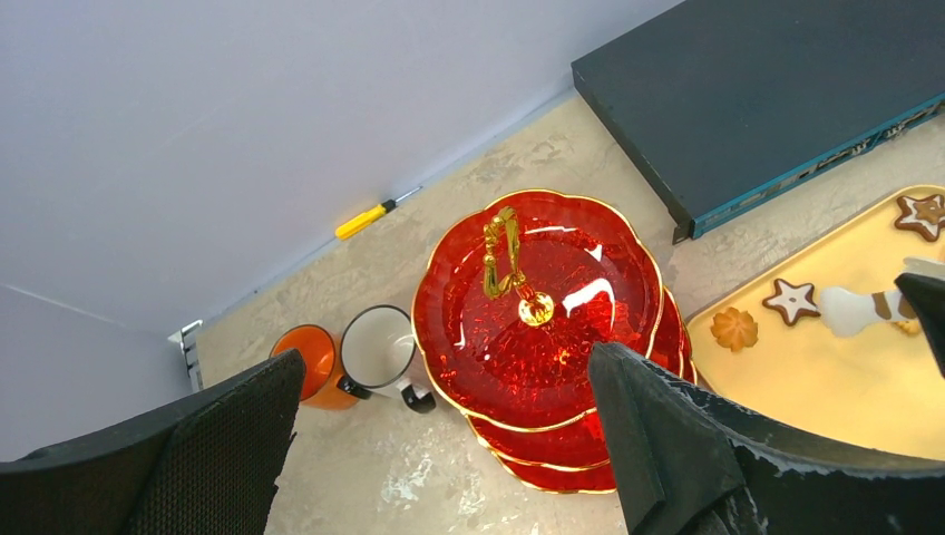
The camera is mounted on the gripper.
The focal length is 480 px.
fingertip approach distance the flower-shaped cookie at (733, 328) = 19.9 cm.
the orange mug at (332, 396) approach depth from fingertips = 17.2 cm.
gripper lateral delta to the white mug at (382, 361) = 9.9 cm left.
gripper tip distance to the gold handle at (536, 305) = 17.1 cm.
